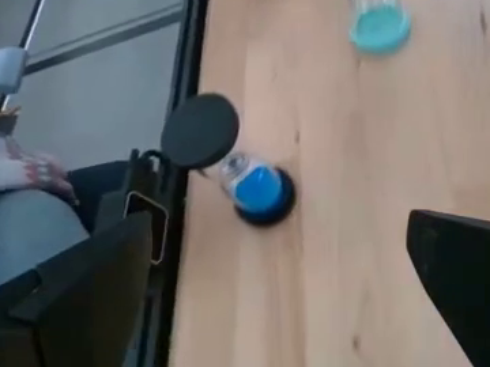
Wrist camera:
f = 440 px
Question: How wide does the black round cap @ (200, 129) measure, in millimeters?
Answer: 45 mm

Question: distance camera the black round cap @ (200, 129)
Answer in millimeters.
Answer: 244 mm

